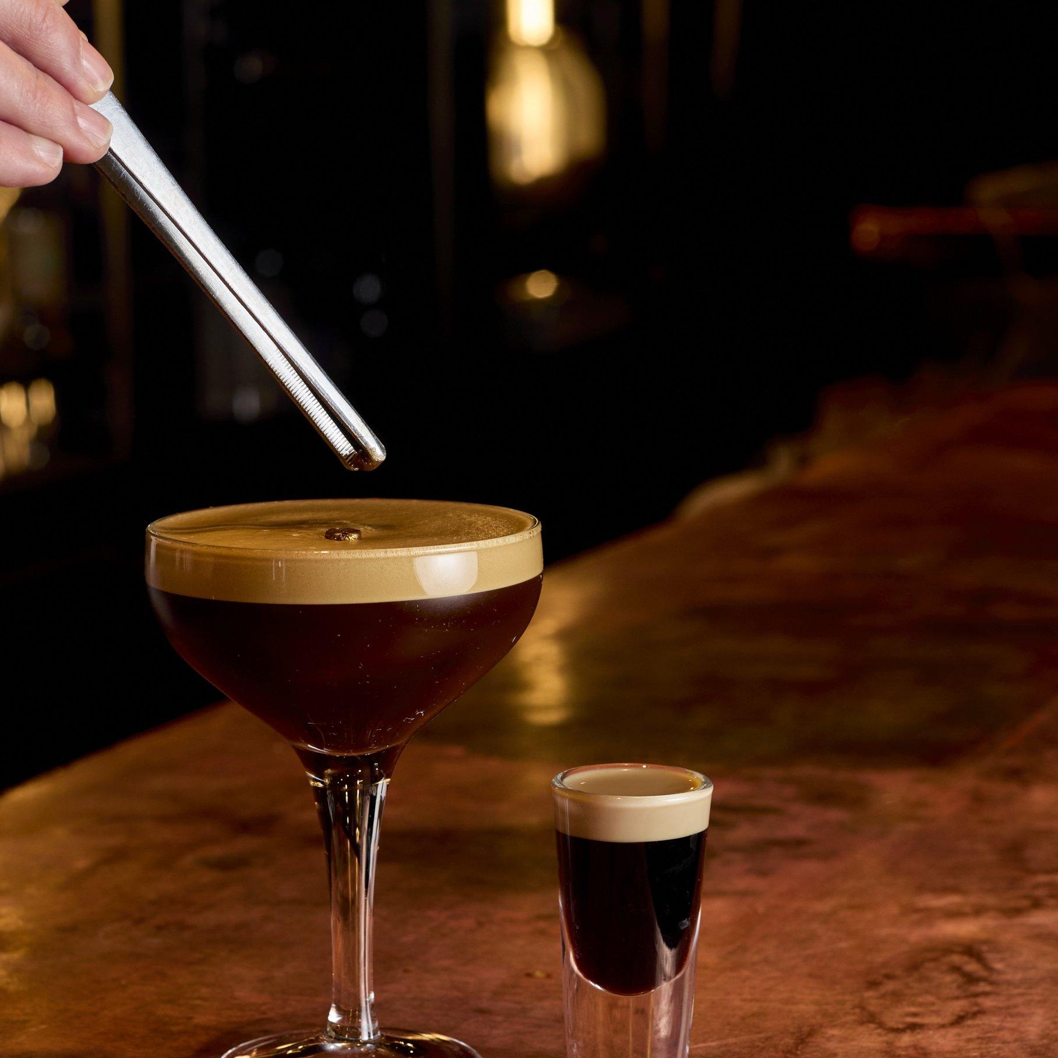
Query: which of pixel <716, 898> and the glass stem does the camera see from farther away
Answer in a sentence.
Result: That's pixel <716, 898>.
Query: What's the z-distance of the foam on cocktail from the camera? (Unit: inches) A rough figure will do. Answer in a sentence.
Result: It's about 26 in away.
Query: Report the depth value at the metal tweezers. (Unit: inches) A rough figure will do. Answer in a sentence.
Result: It's 26 in away.
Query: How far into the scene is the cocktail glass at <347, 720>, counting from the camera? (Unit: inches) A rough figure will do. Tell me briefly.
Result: Somewhere near 28 in.
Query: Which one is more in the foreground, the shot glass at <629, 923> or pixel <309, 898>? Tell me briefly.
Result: The shot glass at <629, 923>.
